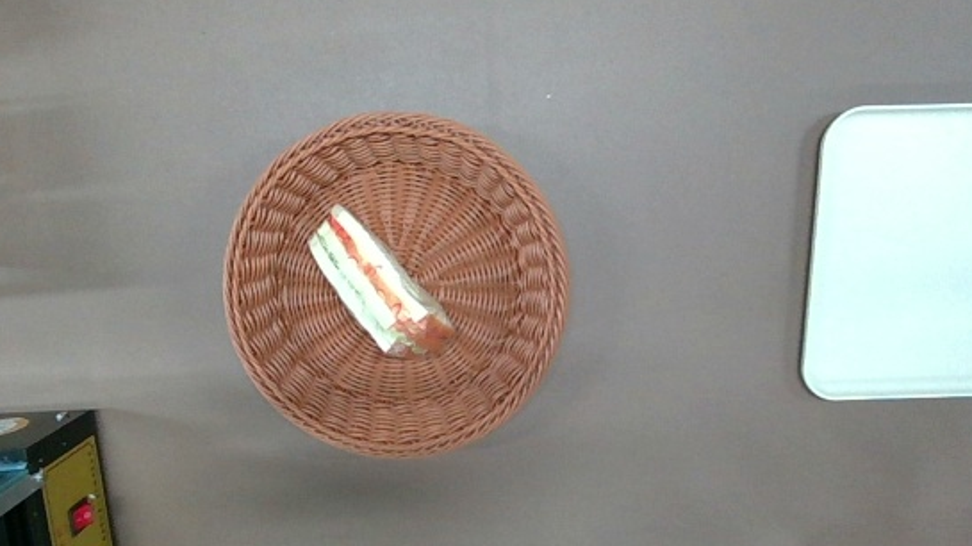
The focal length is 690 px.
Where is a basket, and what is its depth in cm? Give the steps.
Pixel: (480, 373)
Edges: (225, 284), (566, 284)
Size in the image = 566 - 225 = 341 px
Physical size ≈ 29.0 cm
Depth = focal length * physical size / size in the image = 690 * 29.0 / 341 = 58.7 cm
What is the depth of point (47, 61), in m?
0.605
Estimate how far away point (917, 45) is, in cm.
59.5
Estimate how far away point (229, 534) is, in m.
0.696
